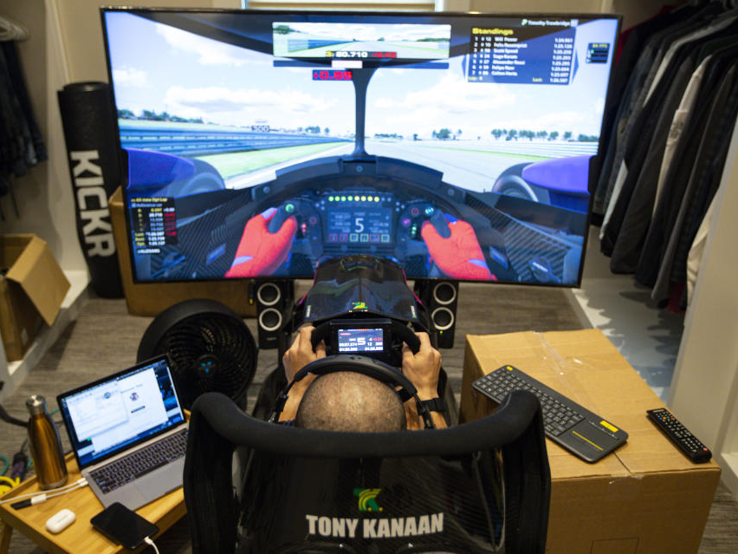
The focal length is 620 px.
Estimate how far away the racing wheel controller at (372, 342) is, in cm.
189.3
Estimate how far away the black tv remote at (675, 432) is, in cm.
165.5
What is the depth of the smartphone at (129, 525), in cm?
174.8
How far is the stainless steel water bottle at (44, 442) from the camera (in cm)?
184.2
